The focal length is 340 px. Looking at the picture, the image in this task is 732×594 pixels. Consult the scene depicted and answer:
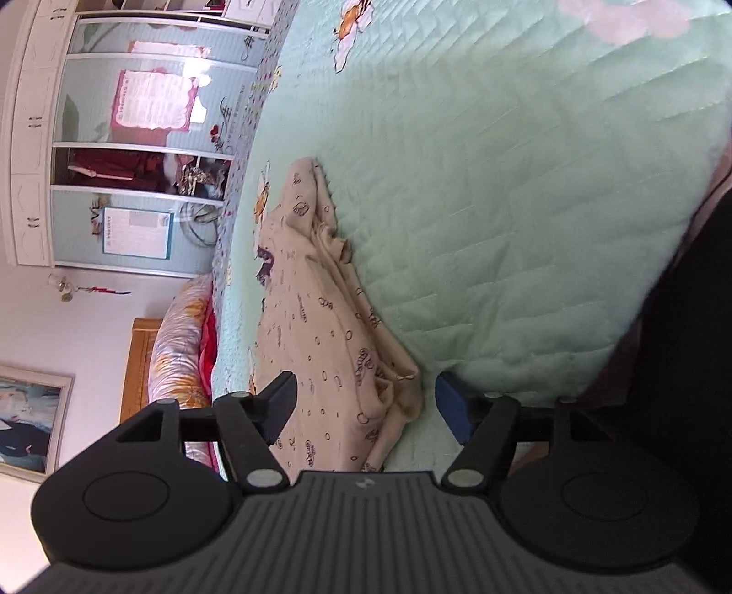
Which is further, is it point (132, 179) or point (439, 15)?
point (132, 179)

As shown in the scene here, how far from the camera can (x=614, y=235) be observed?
7.2 centimetres

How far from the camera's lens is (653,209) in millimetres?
61

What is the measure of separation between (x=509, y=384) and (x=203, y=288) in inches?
70.51

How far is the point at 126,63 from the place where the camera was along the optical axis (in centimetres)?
143.1

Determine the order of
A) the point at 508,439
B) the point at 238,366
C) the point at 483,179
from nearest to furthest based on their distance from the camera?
the point at 508,439
the point at 483,179
the point at 238,366

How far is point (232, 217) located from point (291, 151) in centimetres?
78.1

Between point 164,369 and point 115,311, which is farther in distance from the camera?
point 115,311

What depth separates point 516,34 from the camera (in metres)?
0.095

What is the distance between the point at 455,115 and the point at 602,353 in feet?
0.371

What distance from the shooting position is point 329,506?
5.0cm

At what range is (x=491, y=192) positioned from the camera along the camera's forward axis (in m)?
0.115

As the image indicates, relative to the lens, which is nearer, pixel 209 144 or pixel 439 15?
pixel 439 15

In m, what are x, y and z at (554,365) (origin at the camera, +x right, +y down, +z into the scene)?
(0.057, 0.020, 0.091)

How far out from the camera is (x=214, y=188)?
233.3 cm

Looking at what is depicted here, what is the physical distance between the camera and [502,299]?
4.31 inches

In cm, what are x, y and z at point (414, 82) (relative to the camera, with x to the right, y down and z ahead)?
(2.6, -12.0, 16.1)

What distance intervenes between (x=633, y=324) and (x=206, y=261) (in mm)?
2875

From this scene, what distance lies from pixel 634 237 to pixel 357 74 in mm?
247

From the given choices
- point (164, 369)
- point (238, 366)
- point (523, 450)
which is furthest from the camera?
point (164, 369)

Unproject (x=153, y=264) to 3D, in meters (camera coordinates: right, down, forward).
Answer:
(-1.746, -0.280, 2.383)

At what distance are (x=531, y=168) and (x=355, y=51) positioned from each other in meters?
0.236

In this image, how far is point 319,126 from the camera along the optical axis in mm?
310
